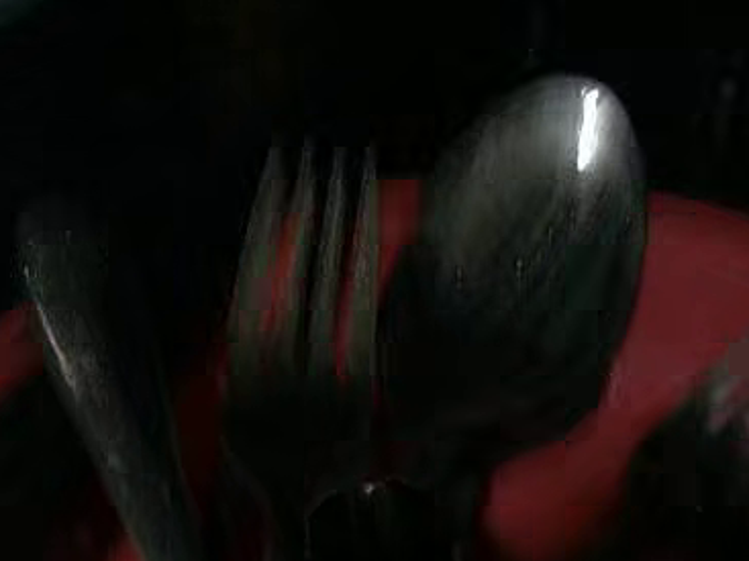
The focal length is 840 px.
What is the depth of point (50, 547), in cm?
12.3
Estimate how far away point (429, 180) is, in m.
0.129
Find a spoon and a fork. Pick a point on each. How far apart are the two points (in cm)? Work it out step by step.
Spoon: pixel (103, 358), depth ≈ 10.5 cm
Fork: pixel (301, 335), depth ≈ 11.9 cm
Difference in the image plane ≈ 2.5 cm
Depth difference = 11.9 − 10.5 = 1.4 cm
Straight-line distance = √(difference in the image plane² + depth difference²) = √(2.5² + 1.4²) = 2.9 cm
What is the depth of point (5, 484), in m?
0.123
